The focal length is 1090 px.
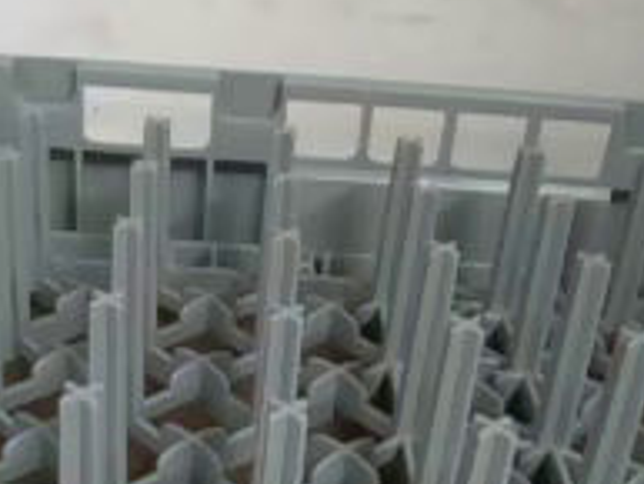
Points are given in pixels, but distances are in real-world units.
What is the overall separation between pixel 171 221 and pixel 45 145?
6.9 centimetres

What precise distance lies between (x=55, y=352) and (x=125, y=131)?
0.14 m

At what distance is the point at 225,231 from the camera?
0.52 meters

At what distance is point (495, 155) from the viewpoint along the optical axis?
0.54 metres

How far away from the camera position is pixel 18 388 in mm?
403

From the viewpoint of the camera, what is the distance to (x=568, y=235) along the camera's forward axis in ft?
1.67

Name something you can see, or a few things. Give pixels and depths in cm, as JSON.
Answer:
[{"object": "rack", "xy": [335, 402], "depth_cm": 42.9}]

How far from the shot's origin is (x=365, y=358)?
46.3 cm

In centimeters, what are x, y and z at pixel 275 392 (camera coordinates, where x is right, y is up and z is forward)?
(-1.5, -4.7, 33.4)

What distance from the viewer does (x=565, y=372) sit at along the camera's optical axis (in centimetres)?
42.5

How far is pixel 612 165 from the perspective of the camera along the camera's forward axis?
0.51 m

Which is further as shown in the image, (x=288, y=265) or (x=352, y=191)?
(x=352, y=191)

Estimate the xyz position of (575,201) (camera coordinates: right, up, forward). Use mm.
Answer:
(113, 17, 501)

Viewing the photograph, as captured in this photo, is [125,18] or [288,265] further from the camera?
[125,18]

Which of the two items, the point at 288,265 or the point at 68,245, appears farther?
the point at 68,245

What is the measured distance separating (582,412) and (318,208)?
0.511 ft

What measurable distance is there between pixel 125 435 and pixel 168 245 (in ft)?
0.52

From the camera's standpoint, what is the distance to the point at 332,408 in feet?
1.40
